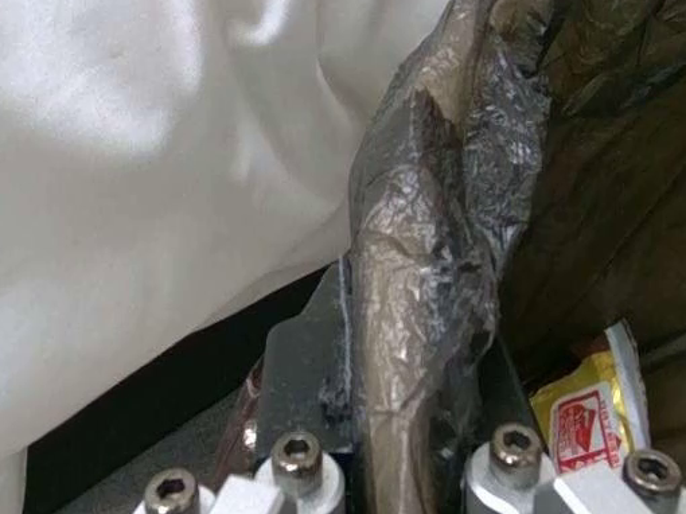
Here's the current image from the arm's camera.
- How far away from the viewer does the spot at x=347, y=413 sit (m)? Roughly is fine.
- Around 0.11 m.
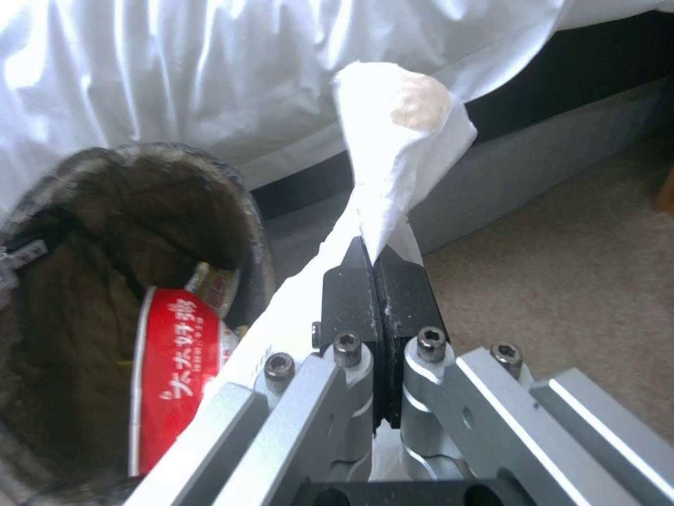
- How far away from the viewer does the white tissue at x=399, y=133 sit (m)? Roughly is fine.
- Around 0.13 m.
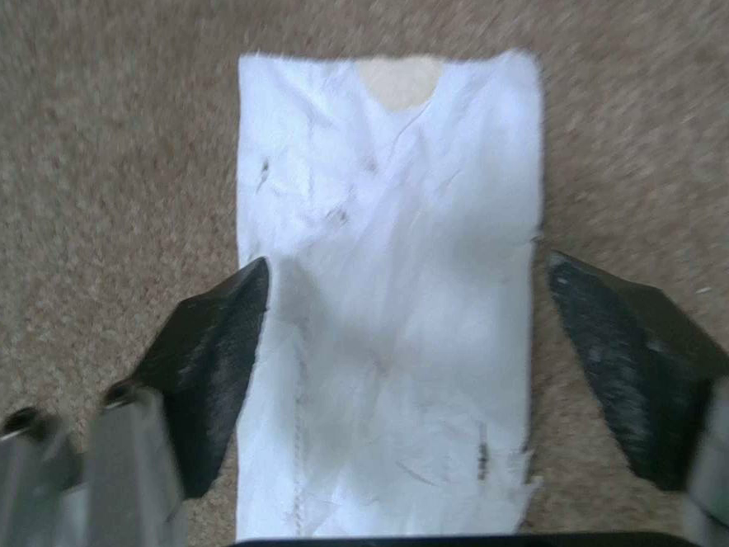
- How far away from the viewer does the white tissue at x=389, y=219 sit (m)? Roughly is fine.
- Around 0.14 m.
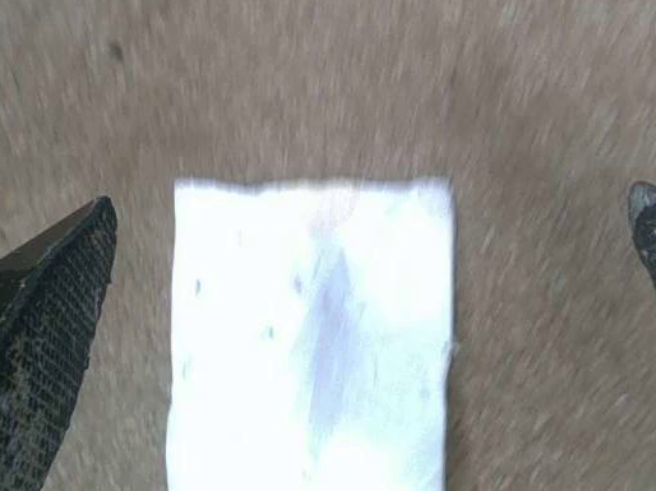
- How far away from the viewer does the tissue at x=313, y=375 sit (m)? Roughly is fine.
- Around 0.22 m.
